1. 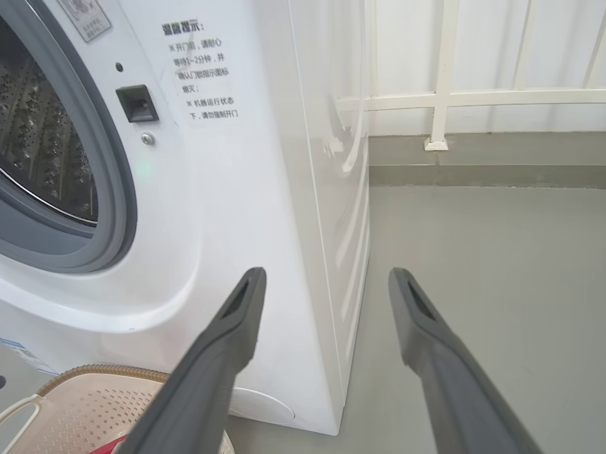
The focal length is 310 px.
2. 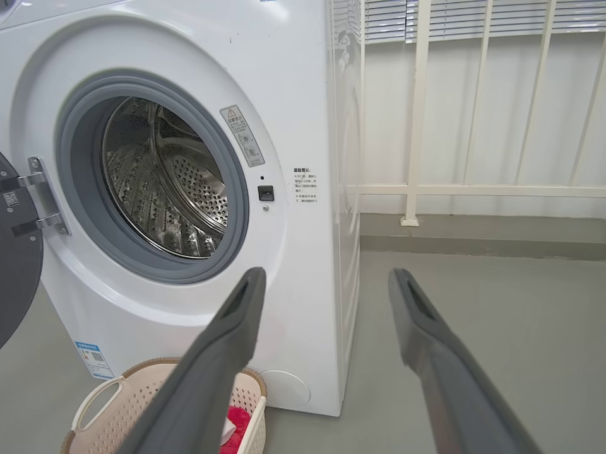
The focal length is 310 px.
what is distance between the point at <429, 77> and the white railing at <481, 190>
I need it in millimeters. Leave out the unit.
502

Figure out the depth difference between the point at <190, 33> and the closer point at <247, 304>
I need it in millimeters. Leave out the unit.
302

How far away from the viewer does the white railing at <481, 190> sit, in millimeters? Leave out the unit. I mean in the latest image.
1259

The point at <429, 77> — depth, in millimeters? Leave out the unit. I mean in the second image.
1264

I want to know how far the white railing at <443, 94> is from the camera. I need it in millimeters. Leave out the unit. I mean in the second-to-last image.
977

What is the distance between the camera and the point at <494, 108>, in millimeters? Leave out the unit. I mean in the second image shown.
1237

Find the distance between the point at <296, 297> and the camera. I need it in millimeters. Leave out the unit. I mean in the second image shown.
493

